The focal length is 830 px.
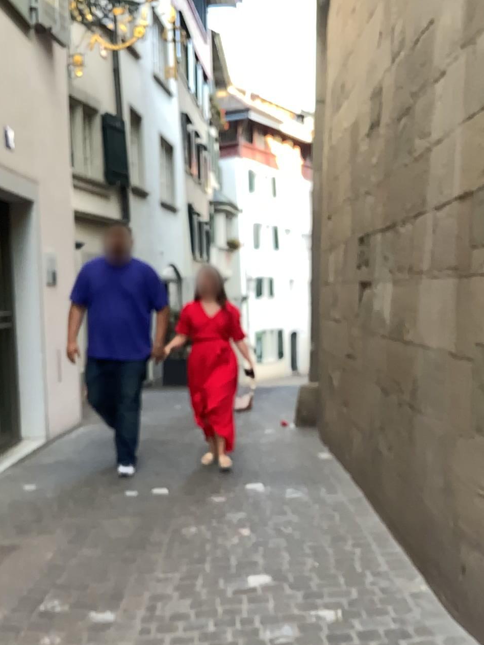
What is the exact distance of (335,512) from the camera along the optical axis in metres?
4.72

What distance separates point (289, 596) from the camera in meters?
3.32

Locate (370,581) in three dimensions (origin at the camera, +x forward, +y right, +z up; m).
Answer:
(3.47, 0.55, -1.10)

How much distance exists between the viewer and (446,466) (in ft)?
10.7

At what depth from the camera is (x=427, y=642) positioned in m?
2.80

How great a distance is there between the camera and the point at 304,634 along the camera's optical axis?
293 cm

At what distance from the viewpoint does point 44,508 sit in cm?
484

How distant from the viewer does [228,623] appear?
307 cm

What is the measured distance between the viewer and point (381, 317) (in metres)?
4.67

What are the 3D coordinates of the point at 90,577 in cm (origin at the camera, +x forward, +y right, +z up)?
(366, -68, -115)

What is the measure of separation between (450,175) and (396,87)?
141 centimetres

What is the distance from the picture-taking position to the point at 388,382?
14.4 feet

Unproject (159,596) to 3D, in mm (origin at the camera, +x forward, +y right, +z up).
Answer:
(3394, -345, -1144)
